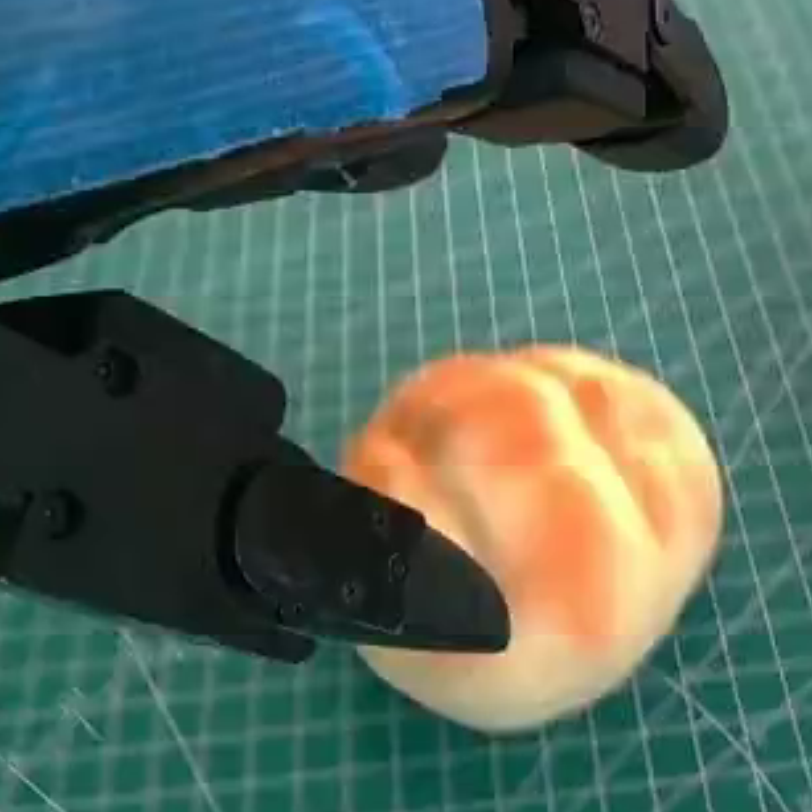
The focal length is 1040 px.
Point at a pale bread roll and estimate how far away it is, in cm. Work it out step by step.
Pixel: (554, 458)
Edge pixels: (522, 350), (554, 716)
Size in pixels = √((554 - 522)² + (716 - 350)²) = 367 px
Real size ≈ 6.7 cm
Depth = focal length × real size / size in pixels = 1040 × 6.7 / 367 = 19.0 cm
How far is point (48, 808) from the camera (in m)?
0.197
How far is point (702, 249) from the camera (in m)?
0.270
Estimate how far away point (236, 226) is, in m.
0.290
